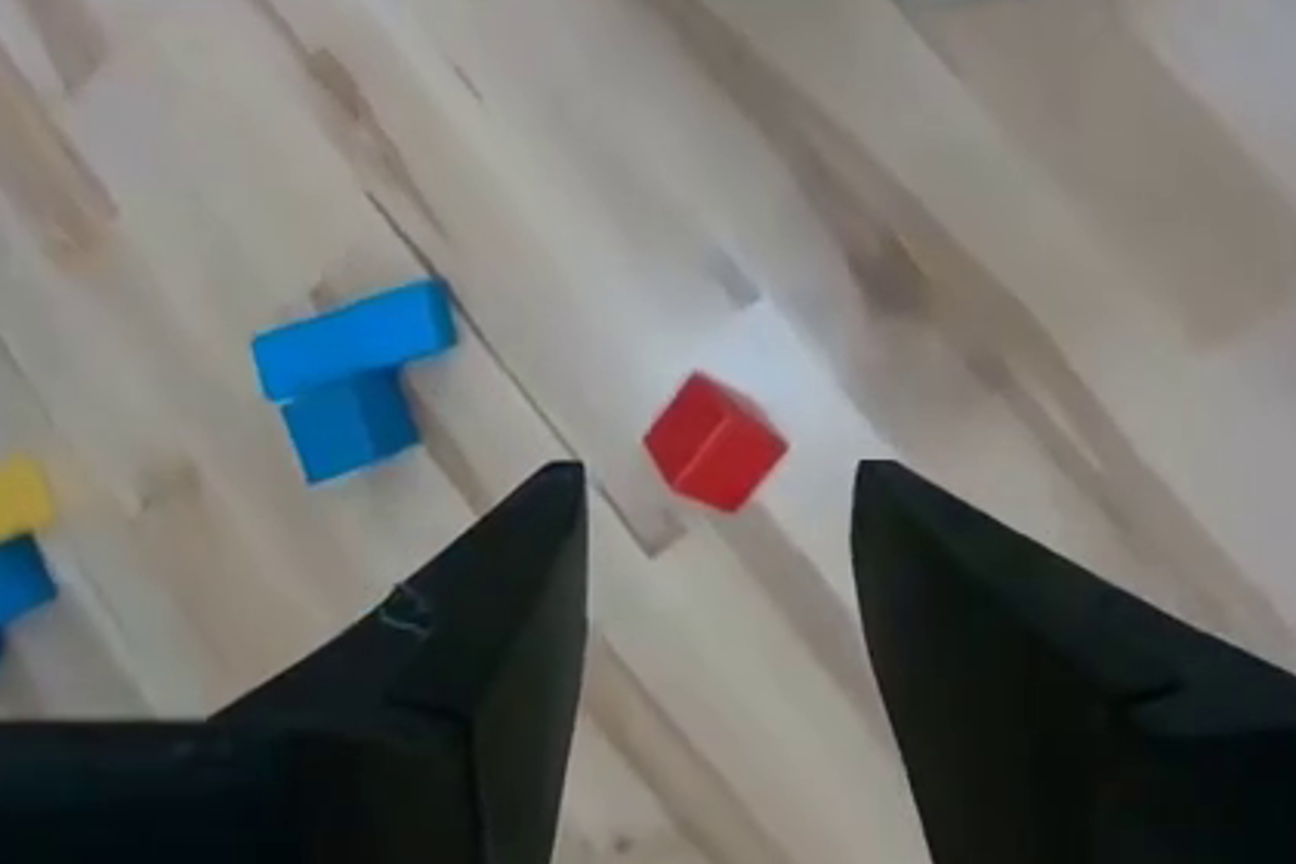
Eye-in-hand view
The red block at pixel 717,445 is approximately 38 millimeters in width.
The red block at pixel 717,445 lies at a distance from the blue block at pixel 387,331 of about 121 millimeters.
